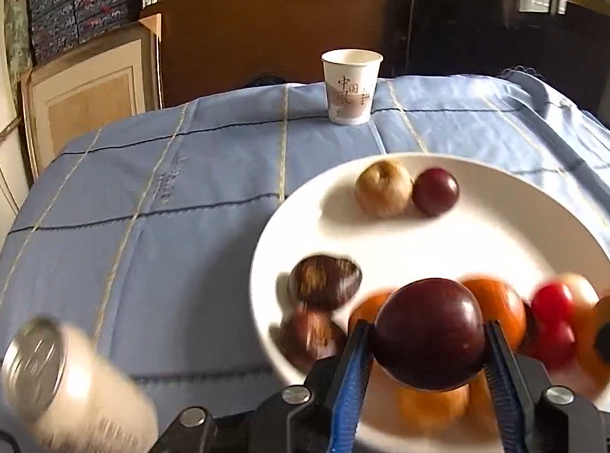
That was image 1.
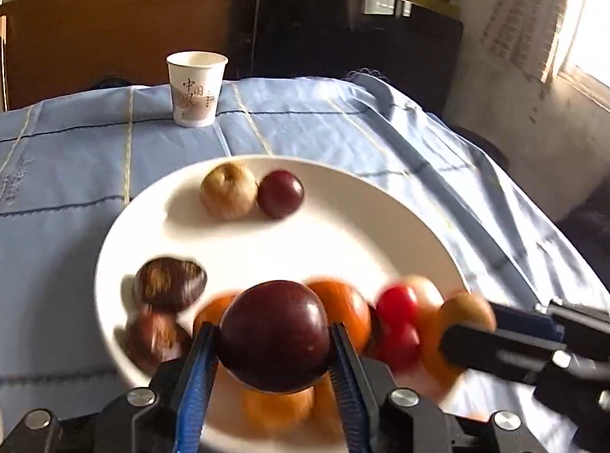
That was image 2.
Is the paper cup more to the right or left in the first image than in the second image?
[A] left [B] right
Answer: [B] right
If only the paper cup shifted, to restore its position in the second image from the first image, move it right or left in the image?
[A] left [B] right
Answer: [A] left
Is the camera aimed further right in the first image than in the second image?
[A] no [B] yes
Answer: [A] no
